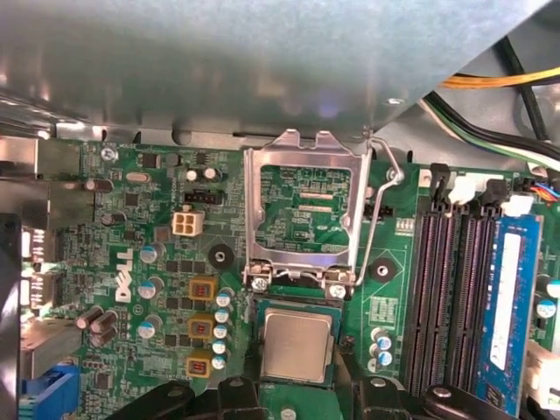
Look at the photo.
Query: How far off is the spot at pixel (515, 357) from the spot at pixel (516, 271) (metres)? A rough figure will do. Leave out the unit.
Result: 0.03
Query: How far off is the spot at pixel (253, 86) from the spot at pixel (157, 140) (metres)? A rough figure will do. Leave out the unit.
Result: 0.10
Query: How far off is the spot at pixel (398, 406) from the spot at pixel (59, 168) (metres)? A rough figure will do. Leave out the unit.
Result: 0.16
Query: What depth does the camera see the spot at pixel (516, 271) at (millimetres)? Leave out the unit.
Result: 131
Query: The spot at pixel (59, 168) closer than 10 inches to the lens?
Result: Yep
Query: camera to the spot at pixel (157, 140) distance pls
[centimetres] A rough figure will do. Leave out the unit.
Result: 17
